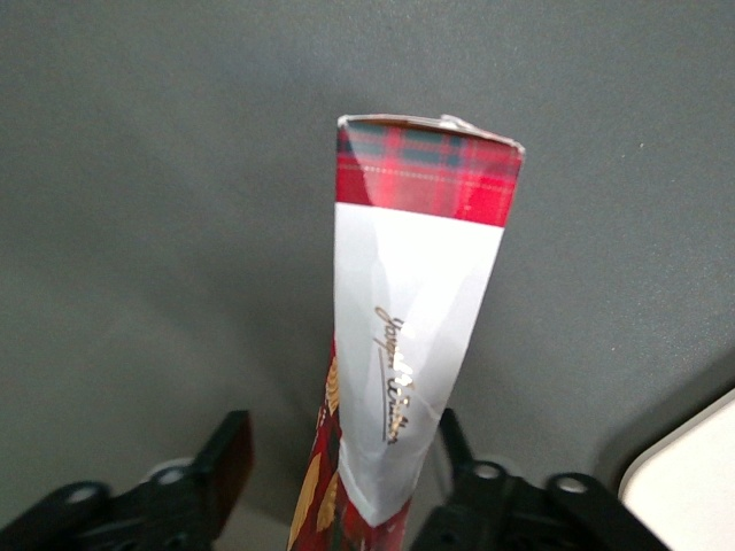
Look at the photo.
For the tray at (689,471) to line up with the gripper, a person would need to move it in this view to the left.
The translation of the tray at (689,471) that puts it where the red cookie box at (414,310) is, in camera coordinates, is 14.4 cm to the left, 8.5 cm up and 12.1 cm back.
